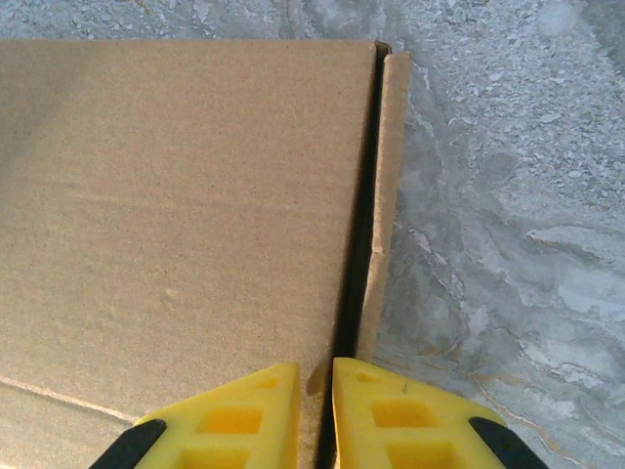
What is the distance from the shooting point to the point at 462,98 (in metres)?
0.134

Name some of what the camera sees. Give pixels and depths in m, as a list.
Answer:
- top panel (176, 195): 0.117 m

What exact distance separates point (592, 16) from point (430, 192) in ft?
0.257

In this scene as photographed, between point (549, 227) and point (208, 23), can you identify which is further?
point (208, 23)

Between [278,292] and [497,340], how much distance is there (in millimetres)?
76

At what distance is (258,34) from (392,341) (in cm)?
13.2

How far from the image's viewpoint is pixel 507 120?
0.130 meters

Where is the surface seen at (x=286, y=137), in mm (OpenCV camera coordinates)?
(-8, -29, 112)

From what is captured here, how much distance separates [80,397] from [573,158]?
0.564 ft

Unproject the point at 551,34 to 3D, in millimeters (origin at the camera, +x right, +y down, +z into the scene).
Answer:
(81, -68, 129)

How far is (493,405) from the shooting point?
124mm

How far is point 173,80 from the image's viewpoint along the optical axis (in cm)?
12.9

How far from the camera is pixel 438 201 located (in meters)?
0.133

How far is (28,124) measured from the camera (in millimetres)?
141

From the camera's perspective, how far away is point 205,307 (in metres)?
0.107

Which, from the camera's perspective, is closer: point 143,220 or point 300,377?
point 300,377

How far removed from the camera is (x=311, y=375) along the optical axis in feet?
0.318
